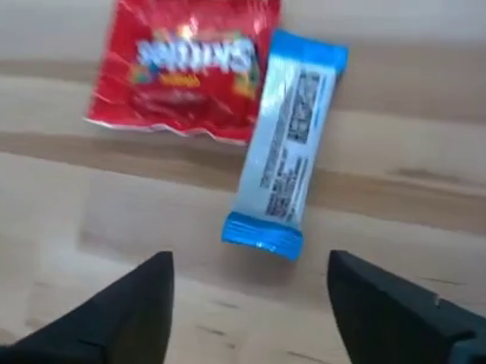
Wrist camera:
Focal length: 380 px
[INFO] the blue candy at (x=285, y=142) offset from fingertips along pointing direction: 6.0 cm
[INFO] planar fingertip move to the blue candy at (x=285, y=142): right 1.6 cm, up 2.3 cm
